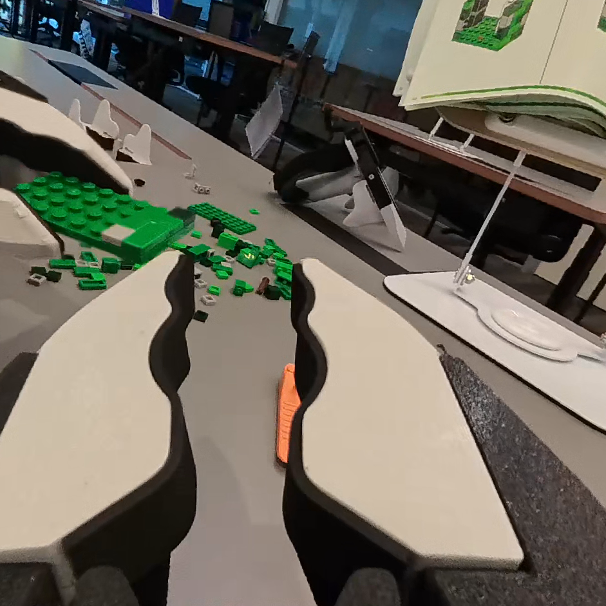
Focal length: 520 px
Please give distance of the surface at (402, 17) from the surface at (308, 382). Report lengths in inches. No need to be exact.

217 inches

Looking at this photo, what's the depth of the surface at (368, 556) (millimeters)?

67 millimeters

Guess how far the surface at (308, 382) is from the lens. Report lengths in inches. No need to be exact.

4 inches

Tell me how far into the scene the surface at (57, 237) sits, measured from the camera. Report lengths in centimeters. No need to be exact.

16 centimeters

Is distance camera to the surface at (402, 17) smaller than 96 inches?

no

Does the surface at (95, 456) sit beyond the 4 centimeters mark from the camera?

yes

